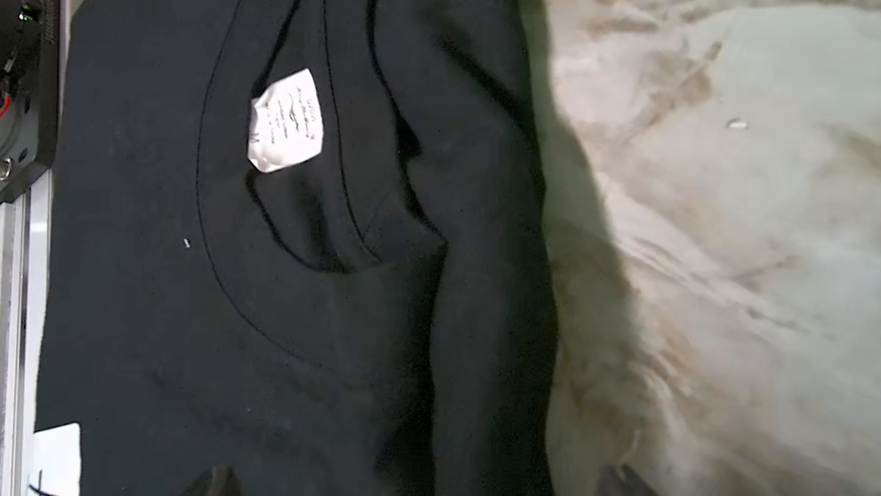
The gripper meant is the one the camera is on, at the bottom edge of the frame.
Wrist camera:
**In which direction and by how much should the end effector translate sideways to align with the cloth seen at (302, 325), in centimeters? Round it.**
4 to the left

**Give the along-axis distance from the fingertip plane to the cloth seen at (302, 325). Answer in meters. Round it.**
0.05

